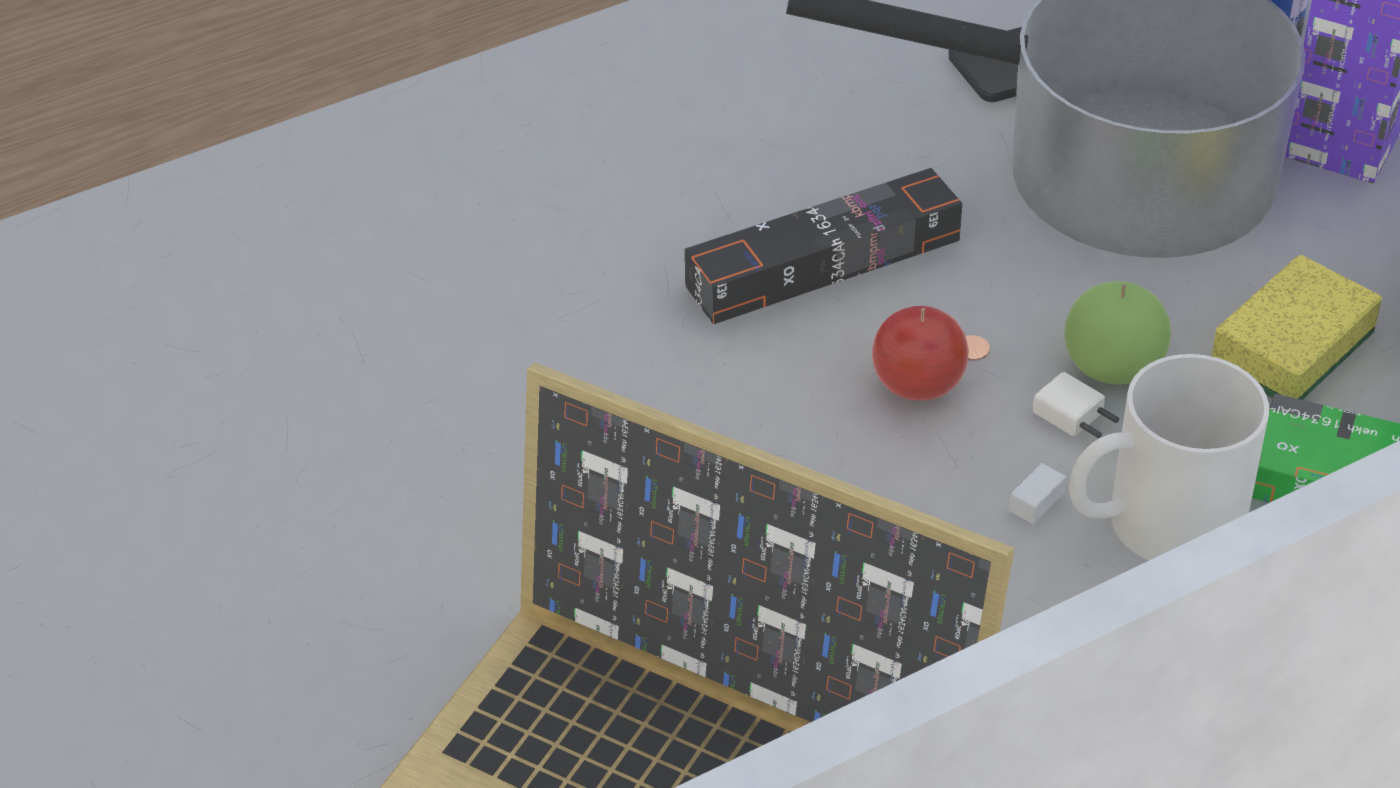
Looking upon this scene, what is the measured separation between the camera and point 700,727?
4.894 feet

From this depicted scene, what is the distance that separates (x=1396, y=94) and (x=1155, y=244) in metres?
0.207

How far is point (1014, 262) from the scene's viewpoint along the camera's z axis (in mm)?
1802

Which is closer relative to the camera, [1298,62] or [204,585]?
[204,585]

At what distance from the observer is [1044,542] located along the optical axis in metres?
1.610

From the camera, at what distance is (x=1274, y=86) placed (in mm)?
1849

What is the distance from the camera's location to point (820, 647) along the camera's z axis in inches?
57.03

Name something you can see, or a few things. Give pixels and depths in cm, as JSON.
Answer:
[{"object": "plug", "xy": [1071, 405], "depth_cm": 167.3}, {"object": "box", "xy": [822, 245], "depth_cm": 176.2}]

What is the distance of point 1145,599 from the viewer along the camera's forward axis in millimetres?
906

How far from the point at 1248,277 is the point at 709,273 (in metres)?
0.383

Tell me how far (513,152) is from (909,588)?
636 mm

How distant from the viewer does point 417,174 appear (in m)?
1.881

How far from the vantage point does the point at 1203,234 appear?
5.885 feet

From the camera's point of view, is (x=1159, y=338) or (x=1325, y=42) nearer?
(x=1159, y=338)

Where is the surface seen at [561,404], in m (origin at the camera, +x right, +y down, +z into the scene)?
(-0.079, 0.006, 1.452)

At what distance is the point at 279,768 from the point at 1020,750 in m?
0.687

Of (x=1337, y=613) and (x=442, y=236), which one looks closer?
(x=1337, y=613)

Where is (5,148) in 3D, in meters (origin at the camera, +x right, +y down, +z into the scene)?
(-0.861, -0.304, 3.139)
